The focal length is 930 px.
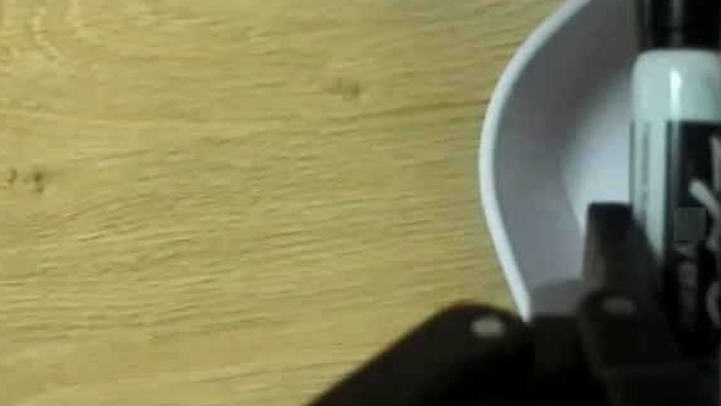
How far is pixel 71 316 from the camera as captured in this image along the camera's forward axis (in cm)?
37.1

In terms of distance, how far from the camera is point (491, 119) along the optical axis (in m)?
0.227

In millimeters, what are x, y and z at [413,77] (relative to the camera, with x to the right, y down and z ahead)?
(17, -40, 297)

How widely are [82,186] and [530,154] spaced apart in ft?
0.571

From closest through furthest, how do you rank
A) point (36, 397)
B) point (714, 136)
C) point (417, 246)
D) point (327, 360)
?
point (714, 136)
point (417, 246)
point (327, 360)
point (36, 397)

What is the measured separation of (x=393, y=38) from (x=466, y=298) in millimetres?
88

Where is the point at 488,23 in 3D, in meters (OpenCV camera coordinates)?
(0.040, -0.055, 0.284)

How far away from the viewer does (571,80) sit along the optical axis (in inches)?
10.25

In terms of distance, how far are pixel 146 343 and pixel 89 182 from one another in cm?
6.3

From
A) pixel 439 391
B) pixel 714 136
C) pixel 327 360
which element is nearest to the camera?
pixel 439 391

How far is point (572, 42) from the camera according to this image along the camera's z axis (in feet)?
0.765

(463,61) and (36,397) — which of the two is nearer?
(463,61)

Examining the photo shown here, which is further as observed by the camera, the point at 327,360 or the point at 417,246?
the point at 327,360

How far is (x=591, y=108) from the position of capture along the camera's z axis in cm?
27.6

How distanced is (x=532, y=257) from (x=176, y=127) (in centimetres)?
14.5

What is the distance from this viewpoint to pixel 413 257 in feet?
1.024

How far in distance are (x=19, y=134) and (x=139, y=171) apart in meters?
0.049

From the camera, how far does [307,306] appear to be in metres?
0.332

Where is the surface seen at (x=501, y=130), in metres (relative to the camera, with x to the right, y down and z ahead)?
(0.036, -0.018, 0.233)

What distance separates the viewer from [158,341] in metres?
0.359

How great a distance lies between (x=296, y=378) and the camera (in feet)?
1.119

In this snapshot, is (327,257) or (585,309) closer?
(585,309)

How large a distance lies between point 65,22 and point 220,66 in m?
0.061
